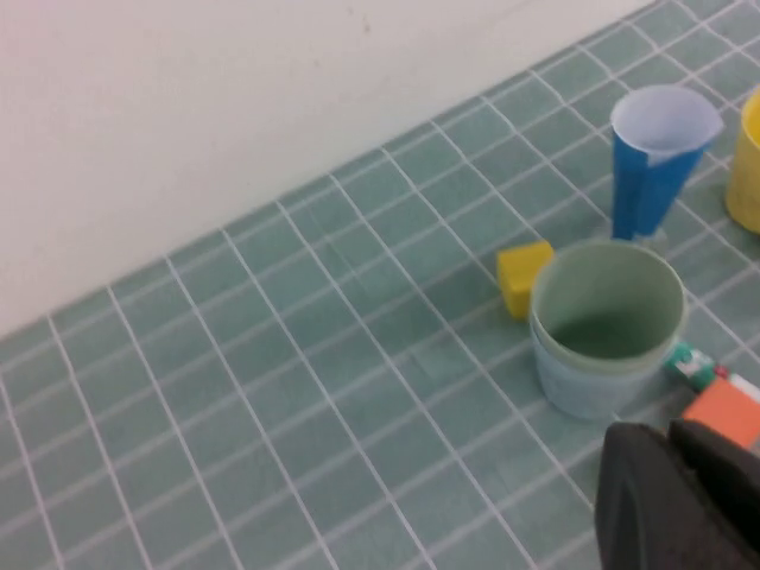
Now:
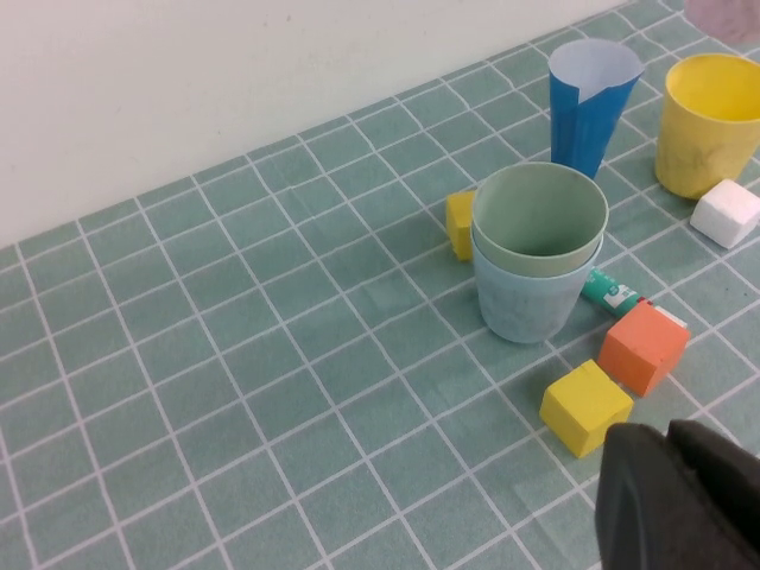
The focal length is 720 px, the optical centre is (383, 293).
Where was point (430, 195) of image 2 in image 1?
[478, 240]
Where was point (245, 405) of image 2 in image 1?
[296, 495]
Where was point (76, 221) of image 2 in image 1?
[107, 287]
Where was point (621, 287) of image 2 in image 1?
[694, 353]
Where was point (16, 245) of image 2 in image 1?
[47, 316]
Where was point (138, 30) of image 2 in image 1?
[157, 94]
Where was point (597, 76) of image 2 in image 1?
[664, 127]
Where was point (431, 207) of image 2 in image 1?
[480, 255]
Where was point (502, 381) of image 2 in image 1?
[568, 463]
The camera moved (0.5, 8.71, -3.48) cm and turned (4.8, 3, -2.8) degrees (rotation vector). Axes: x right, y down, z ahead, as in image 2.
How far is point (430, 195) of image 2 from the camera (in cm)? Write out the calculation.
In image 1: (478, 240)
Lens distortion: small
Without the rotation = (478, 240) rotated by (-4.8, -3, 2.8) degrees = (441, 304)
Parallax in y = 304 - 195 = 109 px
Pixels from centre = 304 - 293 = 11 px
Depth = (focal length · move down - pixels from centre · move ahead) / parallax = (720 · 8.71 - 11 · (-3.48)) / 109 = (6271.2 - (-38.28)) / 109 = 6309.48 / 109 = 57.9 cm
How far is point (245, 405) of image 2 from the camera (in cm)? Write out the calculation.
In image 1: (296, 495)
Lens distortion: small
Without the rotation = (296, 495) rotated by (-4.8, -3, 2.8) degrees = (243, 558)
Parallax in y = 558 - 405 = 153 px
Pixels from centre = 558 - 293 = 265 px
Depth = (focal length · move down - pixels from centre · move ahead) / parallax = (720 · 8.71 - 265 · (-3.48)) / 153 = (6271.2 - (-922.2)) / 153 = 7193.4 / 153 = 47.0 cm
